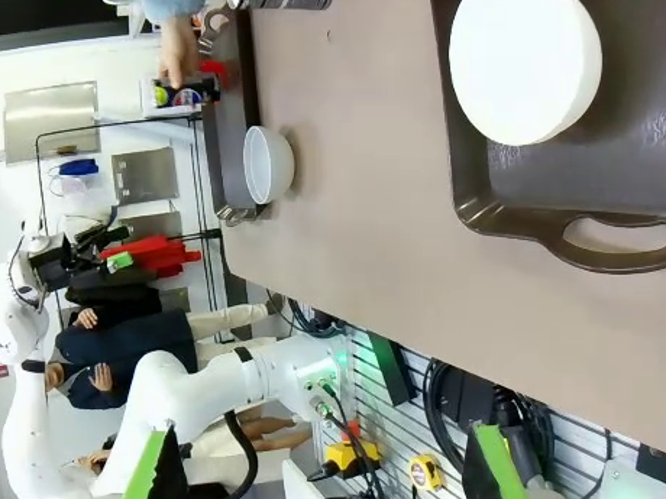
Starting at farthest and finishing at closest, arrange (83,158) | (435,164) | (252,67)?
(83,158) → (252,67) → (435,164)

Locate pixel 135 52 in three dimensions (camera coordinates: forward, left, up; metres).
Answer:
(3.501, 1.427, 1.471)

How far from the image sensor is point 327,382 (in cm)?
99.8

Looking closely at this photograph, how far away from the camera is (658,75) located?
25.4 cm

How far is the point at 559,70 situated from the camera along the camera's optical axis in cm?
25.9

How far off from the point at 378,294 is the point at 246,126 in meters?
0.389

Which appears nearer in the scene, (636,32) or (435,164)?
(636,32)

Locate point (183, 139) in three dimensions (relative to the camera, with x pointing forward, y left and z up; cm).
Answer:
(370.8, 109.1, 82.1)

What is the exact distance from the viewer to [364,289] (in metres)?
0.613

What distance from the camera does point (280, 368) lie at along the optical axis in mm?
979

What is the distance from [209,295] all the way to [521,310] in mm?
3738

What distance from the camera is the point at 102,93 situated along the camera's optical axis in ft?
11.283

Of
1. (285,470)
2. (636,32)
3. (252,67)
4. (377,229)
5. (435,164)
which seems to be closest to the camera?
(636,32)

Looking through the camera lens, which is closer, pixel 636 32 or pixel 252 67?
pixel 636 32

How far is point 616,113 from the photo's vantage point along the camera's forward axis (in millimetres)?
286

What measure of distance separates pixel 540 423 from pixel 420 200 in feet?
0.965

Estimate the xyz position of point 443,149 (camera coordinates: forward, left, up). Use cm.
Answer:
(44.8, -9.7, 8.8)

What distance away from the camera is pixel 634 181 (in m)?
0.283

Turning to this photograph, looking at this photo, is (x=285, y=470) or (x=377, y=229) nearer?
(x=377, y=229)

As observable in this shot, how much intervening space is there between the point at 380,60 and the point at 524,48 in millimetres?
253

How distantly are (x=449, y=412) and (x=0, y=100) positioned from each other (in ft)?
12.248

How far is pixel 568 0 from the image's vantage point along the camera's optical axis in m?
0.242

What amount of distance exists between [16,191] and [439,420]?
352.7cm
